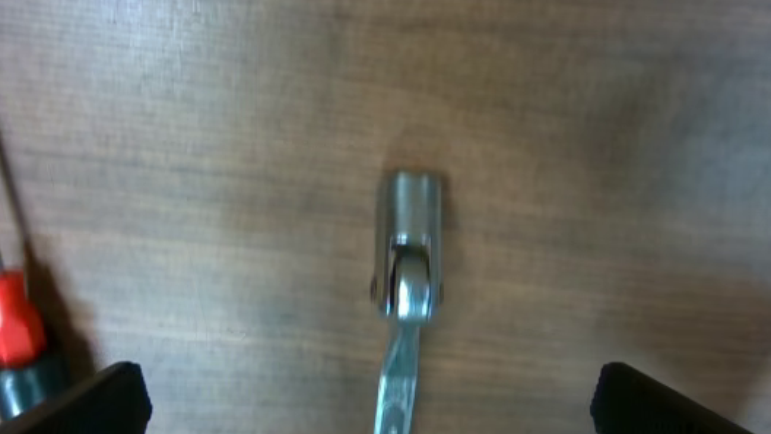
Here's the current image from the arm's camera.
the wrench at pixel x=409, y=246 in-plane gripper correction: 0.9 centimeters to the right / 1.7 centimeters up.
the wrench at pixel x=409, y=246 approach depth from the jaw tips: 2.7 centimeters.
fingertip-to-red-handled screwdriver at pixel x=8, y=311 lateral offset: 9.6 centimeters to the left.
